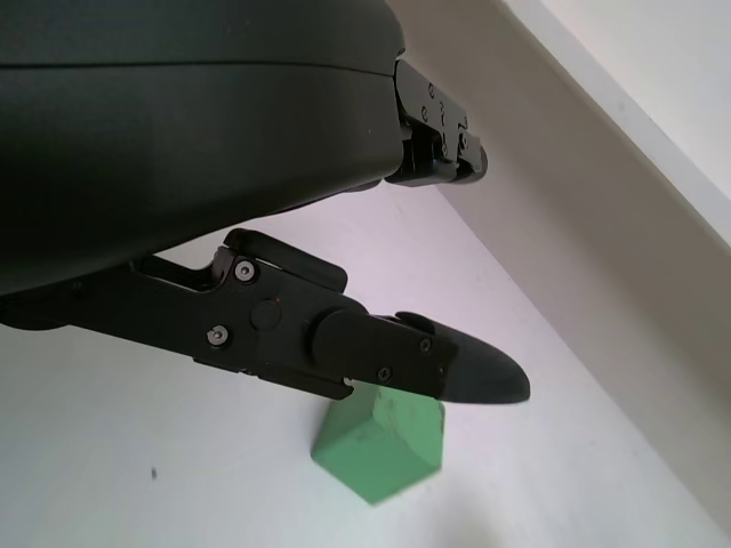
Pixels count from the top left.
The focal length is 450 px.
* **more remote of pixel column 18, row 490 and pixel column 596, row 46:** pixel column 596, row 46
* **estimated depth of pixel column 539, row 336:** 49.9 cm
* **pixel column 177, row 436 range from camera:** 18.6 cm
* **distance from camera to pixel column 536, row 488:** 32.3 cm
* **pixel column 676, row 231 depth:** 44.4 cm
